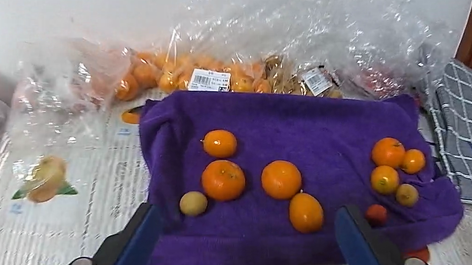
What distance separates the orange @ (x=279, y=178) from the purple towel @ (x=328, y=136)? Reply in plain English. About 12.2 cm apart.
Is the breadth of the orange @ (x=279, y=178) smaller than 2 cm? no
